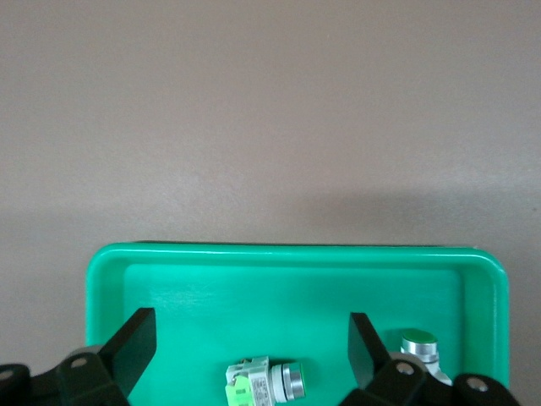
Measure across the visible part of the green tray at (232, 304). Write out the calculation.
True span ≈ 33.3 cm
Opposite edges: (87, 324), (508, 324)
Apparent span = 508 - 87 = 421 px
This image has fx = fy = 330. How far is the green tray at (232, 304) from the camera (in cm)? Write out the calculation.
Depth = focal length · true span / apparent span = 330 · 33.3 / 421 = 26.1 cm
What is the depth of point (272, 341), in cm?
28.4
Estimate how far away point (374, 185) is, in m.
0.28
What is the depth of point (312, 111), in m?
0.28
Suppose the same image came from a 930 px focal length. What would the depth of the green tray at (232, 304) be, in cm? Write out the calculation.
Depth = focal length · true span / apparent span = 930 · 33.3 / 421 = 73.6 cm
